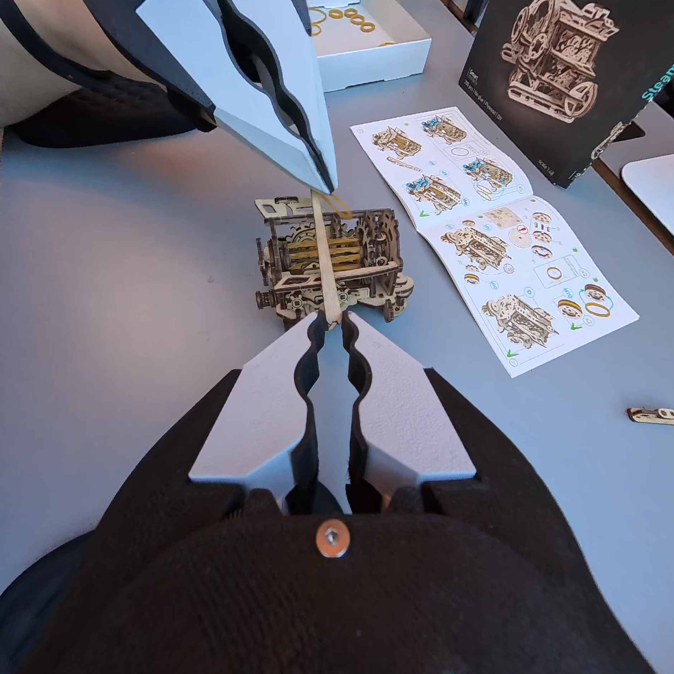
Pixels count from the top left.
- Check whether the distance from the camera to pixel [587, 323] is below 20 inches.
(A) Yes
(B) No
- (A)
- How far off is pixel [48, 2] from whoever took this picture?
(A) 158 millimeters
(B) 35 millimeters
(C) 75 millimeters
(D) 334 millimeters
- (A)
